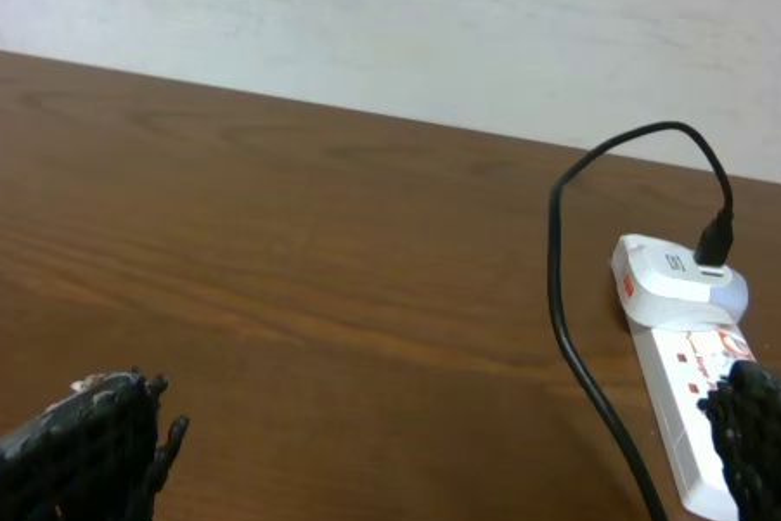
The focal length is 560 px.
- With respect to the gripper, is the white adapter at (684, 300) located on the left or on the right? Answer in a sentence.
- Relative to my fingers, the white adapter at (684, 300) is on my right.
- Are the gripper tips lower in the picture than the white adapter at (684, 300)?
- Yes.
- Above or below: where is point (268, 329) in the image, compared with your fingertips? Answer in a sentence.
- In the image, point (268, 329) is above the fingertips.
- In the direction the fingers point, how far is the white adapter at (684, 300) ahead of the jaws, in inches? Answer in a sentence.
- The white adapter at (684, 300) lies ahead of the gripper tips, along the gripper axis, by 8.1 in.
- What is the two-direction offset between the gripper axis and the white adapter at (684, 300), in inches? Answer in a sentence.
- To center the white adapter at (684, 300) on the tool axis, the gripper moves 5.9 in to the right and 4.3 in down.
